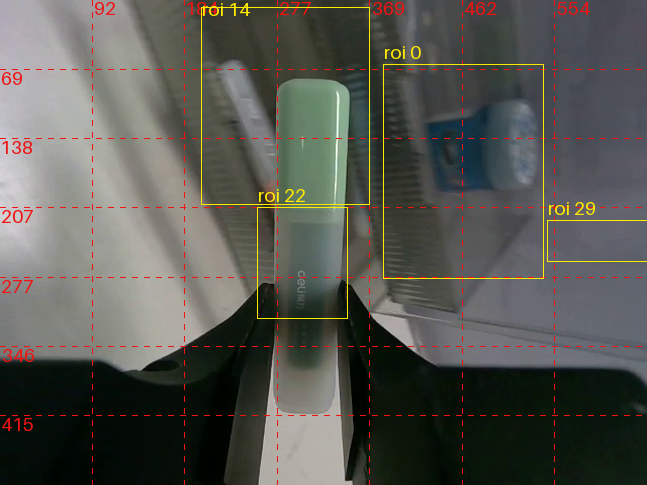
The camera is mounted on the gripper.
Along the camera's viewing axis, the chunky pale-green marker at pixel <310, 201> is 12.4 cm out.
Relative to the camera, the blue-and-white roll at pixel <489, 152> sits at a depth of 28.1 cm.
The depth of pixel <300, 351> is 13.4 cm.
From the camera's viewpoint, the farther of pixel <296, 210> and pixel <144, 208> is pixel <144, 208>.
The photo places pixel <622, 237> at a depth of 34.4 cm.
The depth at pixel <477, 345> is 52.7 cm.
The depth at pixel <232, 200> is 21.9 cm.
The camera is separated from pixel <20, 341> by 21.3 cm.
